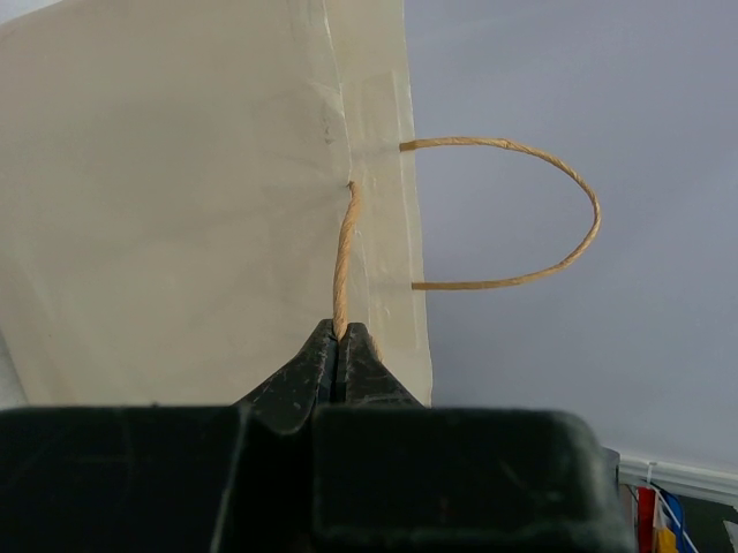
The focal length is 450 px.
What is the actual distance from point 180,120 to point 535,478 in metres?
0.275

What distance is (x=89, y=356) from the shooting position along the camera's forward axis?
1.000ft

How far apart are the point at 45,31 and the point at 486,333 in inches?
30.96

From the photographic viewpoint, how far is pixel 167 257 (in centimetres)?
28.0

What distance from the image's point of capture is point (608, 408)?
2.703 ft

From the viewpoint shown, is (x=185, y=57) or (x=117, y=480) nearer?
(x=117, y=480)

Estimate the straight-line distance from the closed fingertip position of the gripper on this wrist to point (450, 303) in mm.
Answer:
756

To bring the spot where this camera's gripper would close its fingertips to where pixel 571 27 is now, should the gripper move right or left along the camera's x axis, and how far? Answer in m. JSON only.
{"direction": "right", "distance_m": 0.289}

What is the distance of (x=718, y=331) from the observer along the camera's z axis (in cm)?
68.2

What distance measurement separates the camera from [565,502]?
0.030 meters

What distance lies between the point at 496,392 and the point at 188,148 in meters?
0.821

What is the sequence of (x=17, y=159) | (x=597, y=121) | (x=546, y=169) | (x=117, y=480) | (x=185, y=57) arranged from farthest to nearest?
(x=546, y=169) > (x=597, y=121) > (x=17, y=159) > (x=185, y=57) > (x=117, y=480)

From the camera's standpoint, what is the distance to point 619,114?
2.032 feet

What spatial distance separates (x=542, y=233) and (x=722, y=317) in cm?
28.7

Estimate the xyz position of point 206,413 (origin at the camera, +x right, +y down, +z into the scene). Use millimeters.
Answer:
(-11, 10, 34)

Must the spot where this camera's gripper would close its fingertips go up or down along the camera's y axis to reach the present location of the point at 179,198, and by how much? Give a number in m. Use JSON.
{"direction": "up", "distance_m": 0.066}

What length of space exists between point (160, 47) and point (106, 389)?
22.4cm

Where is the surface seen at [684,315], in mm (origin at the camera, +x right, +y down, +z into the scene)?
(503, 53, 694)

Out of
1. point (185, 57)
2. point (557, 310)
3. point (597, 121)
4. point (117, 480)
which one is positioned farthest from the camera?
point (557, 310)

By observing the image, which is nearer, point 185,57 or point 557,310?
point 185,57

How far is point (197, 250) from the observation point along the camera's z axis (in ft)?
0.900

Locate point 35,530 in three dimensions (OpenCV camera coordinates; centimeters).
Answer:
(-2.1, 1.6, 2.9)

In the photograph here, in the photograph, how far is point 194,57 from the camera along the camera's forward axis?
246mm

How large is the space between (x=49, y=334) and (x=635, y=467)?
93.9 centimetres

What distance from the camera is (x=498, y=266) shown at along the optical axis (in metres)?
0.803

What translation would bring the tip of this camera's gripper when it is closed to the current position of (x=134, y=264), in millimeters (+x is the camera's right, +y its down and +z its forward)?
(-138, -27, 136)

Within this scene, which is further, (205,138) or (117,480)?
(205,138)
